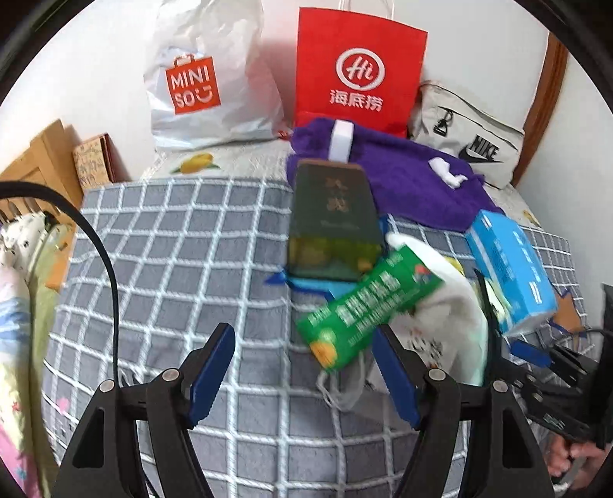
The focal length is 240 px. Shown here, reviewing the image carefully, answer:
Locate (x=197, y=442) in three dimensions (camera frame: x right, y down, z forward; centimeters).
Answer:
(-8.3, 14.5, 12.0)

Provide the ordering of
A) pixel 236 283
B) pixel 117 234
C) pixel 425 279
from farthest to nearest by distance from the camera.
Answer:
pixel 117 234 → pixel 236 283 → pixel 425 279

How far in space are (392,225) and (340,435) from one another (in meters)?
0.238

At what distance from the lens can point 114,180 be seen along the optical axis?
535 millimetres

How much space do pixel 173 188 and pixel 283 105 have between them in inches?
11.61

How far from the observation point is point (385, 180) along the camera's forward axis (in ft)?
1.137

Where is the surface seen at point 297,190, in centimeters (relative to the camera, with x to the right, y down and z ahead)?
(-0.8, -5.4, 21.8)

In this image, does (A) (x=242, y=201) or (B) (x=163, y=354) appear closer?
(B) (x=163, y=354)

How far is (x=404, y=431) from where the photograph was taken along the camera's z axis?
0.138 m

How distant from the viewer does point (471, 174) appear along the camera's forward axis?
37.2 centimetres

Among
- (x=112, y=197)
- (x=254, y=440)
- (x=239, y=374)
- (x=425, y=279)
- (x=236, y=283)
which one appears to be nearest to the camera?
(x=254, y=440)

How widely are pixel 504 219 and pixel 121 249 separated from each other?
19.68 inches

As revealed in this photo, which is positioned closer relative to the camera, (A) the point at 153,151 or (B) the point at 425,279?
(B) the point at 425,279

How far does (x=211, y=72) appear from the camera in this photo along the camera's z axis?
0.259 metres

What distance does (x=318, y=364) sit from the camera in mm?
172

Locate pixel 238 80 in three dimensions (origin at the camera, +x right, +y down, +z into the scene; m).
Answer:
(-0.100, -0.255, 0.282)

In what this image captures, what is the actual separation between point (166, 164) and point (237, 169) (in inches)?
5.76

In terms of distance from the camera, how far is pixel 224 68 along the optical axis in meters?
0.259

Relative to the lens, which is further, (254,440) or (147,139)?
(147,139)

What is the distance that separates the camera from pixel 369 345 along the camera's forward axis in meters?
0.168

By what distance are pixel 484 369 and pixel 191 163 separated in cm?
48.6

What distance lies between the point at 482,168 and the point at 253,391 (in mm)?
590

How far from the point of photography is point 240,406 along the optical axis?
0.470ft
